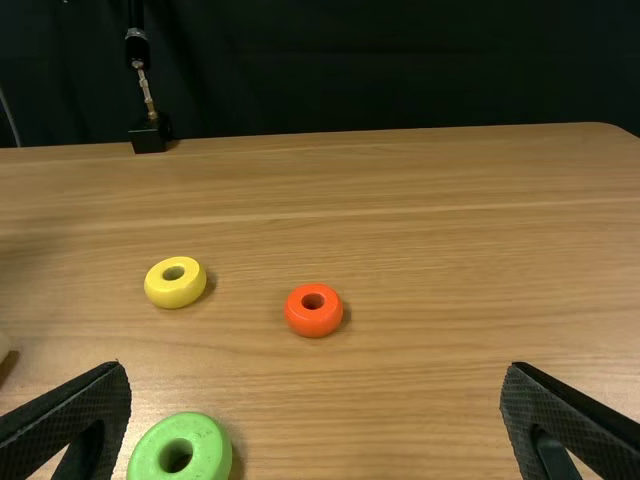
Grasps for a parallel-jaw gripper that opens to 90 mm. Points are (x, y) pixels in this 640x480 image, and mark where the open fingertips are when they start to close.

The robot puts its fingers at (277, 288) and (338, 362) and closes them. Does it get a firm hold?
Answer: Yes

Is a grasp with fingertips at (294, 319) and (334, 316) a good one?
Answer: No

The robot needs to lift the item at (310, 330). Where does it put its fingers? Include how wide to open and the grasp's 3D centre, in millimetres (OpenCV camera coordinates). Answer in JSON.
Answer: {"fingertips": [[271, 320], [357, 315]], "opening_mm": 65, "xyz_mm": [1, 57, 294]}

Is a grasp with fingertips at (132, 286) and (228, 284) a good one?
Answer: Yes

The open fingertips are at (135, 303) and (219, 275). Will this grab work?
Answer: Yes

